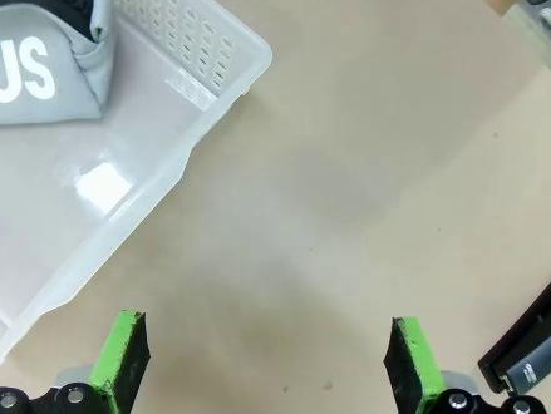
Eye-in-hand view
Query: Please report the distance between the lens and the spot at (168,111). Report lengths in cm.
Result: approx. 25.3 centimeters
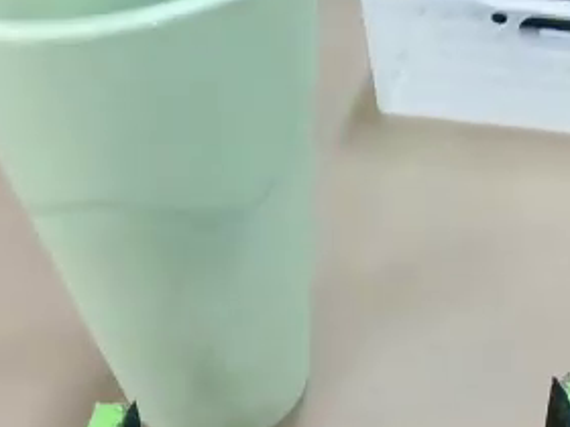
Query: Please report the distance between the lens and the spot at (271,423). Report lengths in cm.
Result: approx. 22.8 centimeters
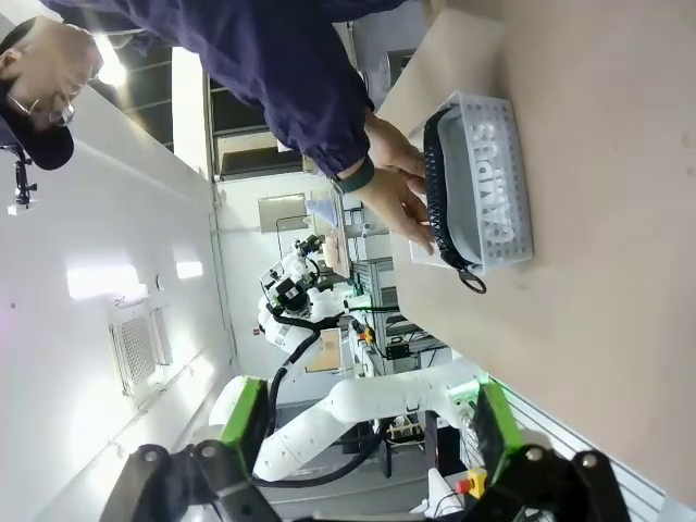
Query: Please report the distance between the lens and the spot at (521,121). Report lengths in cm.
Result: approx. 42.0 centimeters
